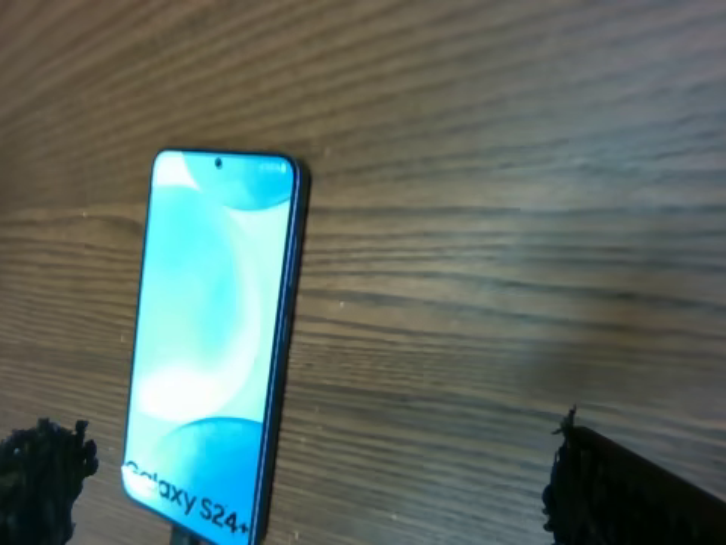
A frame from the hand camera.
**Question:** Which is further off, pixel (82, 395) or pixel (678, 268)?
(1) pixel (678, 268) (2) pixel (82, 395)
**Answer:** (2) pixel (82, 395)

